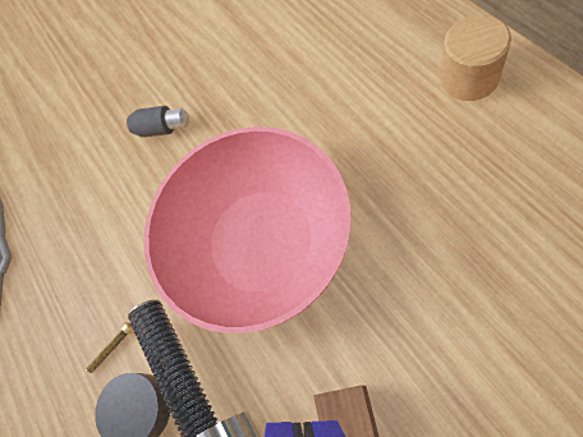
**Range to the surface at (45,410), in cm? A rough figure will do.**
27 centimeters.

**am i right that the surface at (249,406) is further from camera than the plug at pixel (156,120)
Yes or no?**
No.

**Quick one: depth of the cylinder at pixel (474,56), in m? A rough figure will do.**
0.24 meters.

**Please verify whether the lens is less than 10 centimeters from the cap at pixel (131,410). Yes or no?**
No.

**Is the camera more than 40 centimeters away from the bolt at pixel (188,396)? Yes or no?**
No.

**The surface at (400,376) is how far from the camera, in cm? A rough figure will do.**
23 centimeters.

